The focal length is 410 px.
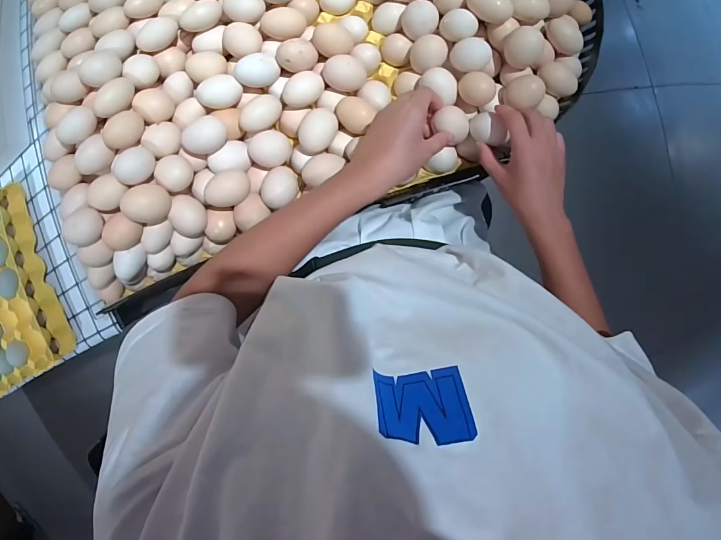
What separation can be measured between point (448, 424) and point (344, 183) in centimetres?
24.6

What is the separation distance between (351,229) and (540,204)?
7.67 inches

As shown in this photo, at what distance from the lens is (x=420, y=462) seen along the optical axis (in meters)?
0.168

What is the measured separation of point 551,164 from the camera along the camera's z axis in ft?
1.204

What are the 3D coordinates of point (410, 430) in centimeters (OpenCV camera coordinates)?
(2.4, 7.8, 18.5)

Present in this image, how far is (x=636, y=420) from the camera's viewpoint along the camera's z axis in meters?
0.168

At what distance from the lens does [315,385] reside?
210mm

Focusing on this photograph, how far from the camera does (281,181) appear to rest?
1.445ft

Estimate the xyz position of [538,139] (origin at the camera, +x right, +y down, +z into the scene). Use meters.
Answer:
(0.177, -0.140, 0.371)

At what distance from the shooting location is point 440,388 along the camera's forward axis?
0.686 ft

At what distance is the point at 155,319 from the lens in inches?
12.46

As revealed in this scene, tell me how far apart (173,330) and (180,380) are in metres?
0.056

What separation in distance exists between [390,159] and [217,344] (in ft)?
0.720

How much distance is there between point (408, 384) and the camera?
0.703 feet

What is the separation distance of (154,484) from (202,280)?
0.636 ft

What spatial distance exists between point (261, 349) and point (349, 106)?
0.305 meters

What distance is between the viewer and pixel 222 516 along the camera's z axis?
15.8cm

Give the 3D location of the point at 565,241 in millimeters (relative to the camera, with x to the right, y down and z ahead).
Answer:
(208, -33, 376)
